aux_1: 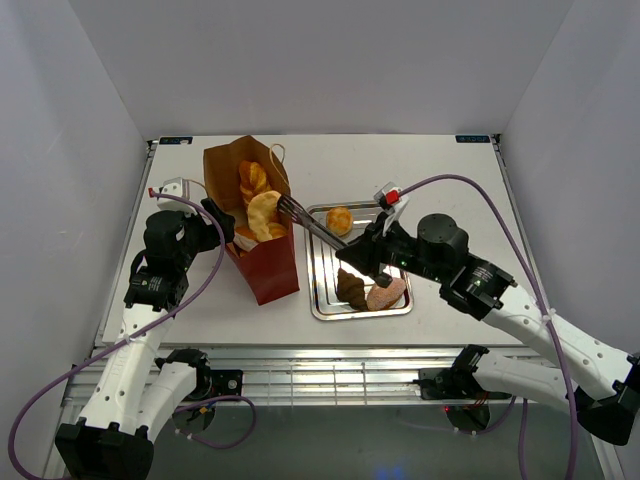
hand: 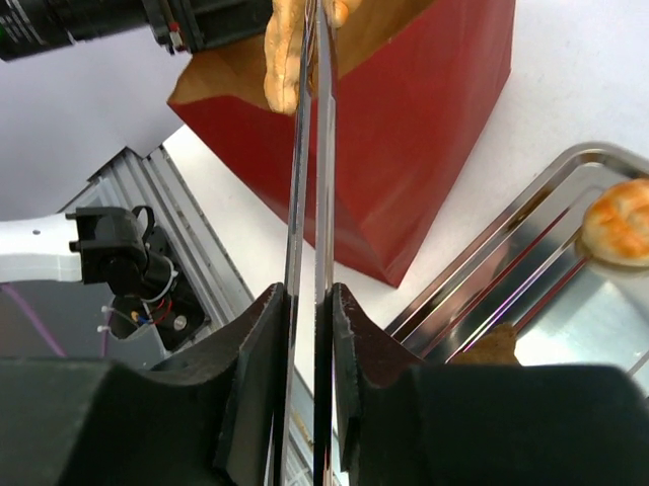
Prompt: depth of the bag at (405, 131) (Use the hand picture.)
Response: 28.5 cm

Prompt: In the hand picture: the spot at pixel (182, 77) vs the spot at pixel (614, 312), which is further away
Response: The spot at pixel (614, 312)

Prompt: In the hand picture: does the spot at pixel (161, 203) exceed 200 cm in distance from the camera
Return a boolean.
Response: False

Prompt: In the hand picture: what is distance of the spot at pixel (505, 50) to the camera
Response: 41.2 cm

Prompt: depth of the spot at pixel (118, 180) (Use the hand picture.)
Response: 71.2 cm

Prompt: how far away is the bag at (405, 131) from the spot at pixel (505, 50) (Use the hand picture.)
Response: 22.0 cm

